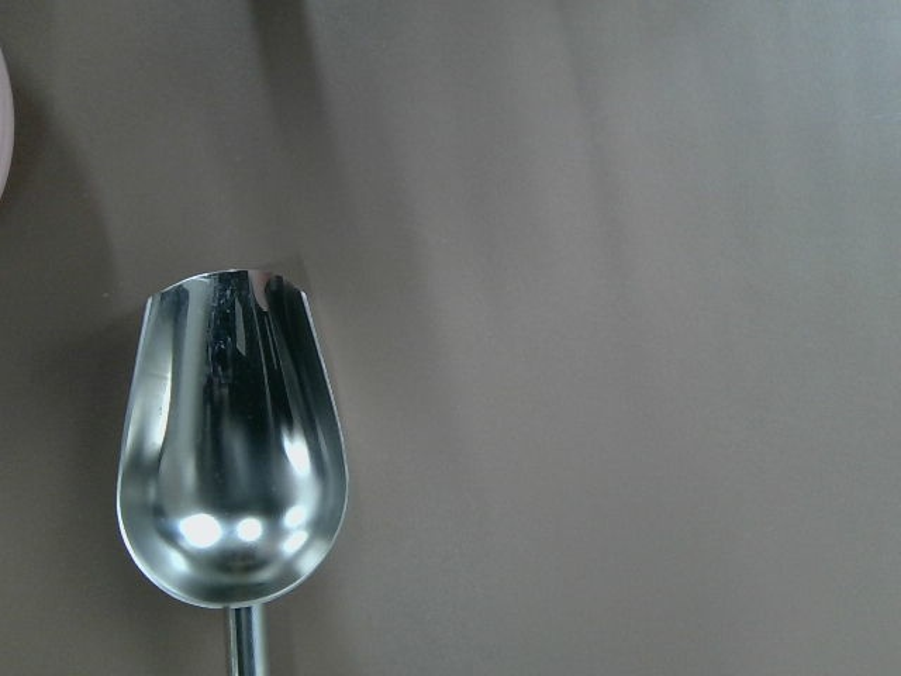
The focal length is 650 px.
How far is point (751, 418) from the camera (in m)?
0.343
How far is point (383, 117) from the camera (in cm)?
31.0
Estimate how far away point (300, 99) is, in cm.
30.5
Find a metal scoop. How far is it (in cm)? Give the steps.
Pixel: (232, 438)
Endpoints: (118, 472), (347, 472)
Size in pixels = 347 - 118 = 229 px
Real size ~ 9.7 cm
Distance = focal length * real size / size in pixels = 650 * 9.7 / 229 = 27.5 cm
